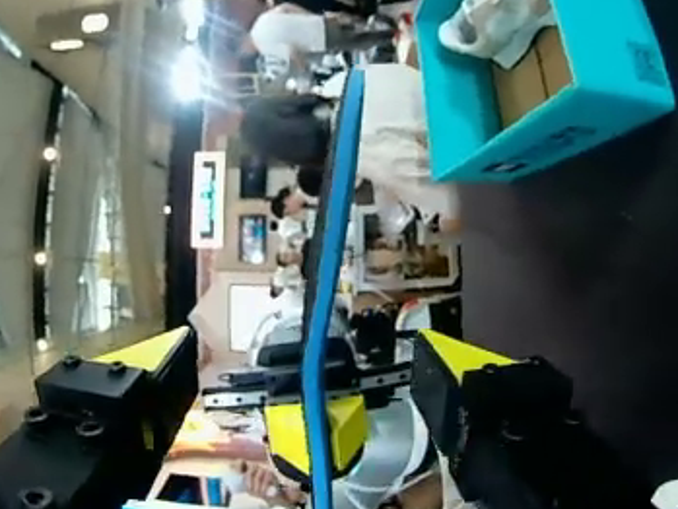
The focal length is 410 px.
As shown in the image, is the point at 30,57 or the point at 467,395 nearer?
the point at 467,395

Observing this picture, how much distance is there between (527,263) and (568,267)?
105mm

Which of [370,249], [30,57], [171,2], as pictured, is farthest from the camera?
[171,2]

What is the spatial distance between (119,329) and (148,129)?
3.458 m

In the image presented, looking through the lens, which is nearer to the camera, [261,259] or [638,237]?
[638,237]

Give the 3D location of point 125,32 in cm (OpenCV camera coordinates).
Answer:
(-332.9, -337.0, 504.4)

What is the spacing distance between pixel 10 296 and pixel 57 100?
2969mm

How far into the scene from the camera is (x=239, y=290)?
6.461 m

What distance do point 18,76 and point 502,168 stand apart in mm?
6173

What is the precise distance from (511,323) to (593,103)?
439mm

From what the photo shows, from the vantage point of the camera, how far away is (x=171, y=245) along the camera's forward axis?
6730 mm

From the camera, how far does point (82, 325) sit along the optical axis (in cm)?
556.4

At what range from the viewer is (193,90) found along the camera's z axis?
19.343 ft

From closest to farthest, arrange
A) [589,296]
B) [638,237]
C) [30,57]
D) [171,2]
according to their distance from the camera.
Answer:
[638,237]
[589,296]
[30,57]
[171,2]

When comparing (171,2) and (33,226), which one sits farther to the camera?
(171,2)

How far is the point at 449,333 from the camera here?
4.631 feet

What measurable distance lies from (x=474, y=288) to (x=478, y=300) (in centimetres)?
3.1

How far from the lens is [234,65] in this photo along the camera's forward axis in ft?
18.347

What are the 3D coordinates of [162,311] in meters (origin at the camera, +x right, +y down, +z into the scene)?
(-3.176, 1.136, 6.957)

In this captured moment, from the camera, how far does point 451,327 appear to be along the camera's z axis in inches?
56.05

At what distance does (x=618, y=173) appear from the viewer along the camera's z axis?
0.374 metres

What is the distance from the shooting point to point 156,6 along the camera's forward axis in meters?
5.135

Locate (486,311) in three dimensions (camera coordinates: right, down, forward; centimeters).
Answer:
(28.0, 11.6, 74.2)
